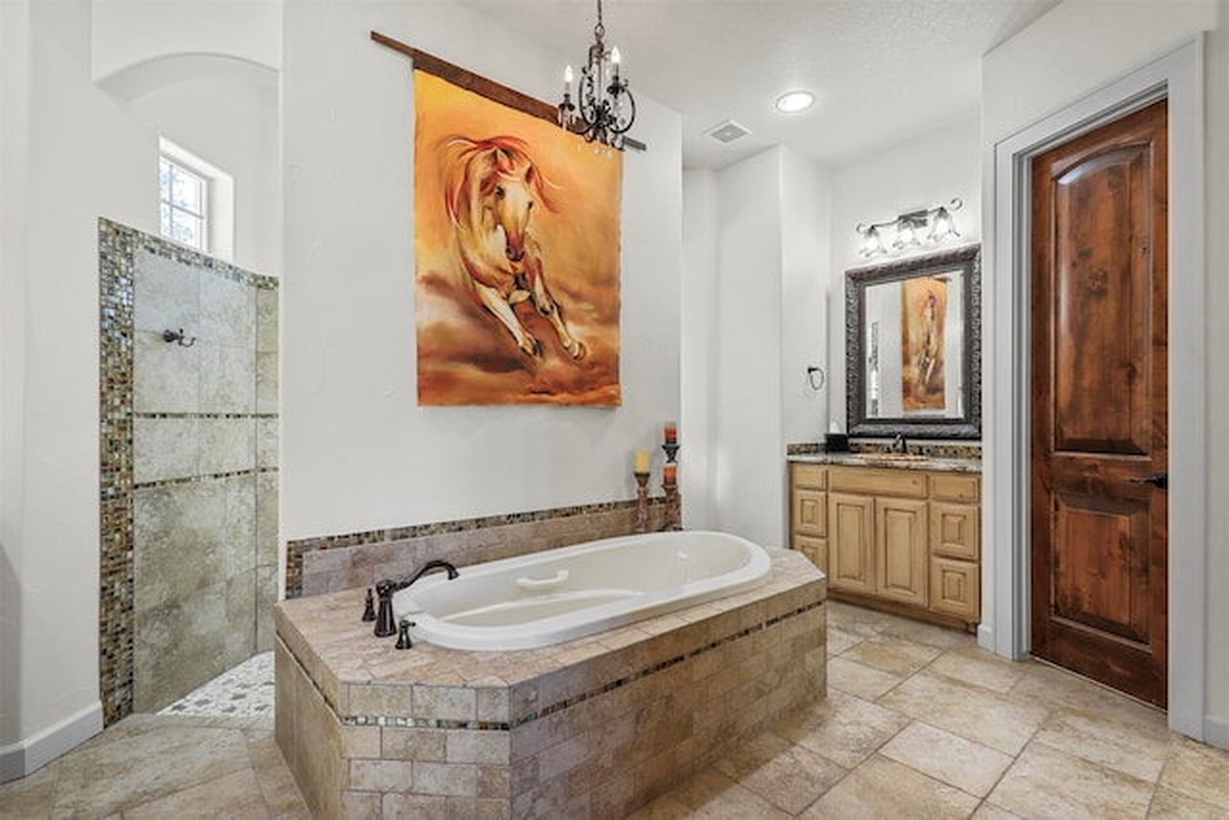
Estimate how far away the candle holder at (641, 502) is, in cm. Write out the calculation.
Opposite edges: (642, 472), (642, 533)
Real size ≈ 30.7 cm
Size in the image = 533 − 472 = 61 px
Focal length ≈ 580 px
Depth = focal length × real size ÷ size in the image = 580 × 30.7 ÷ 61 = 291.9 cm
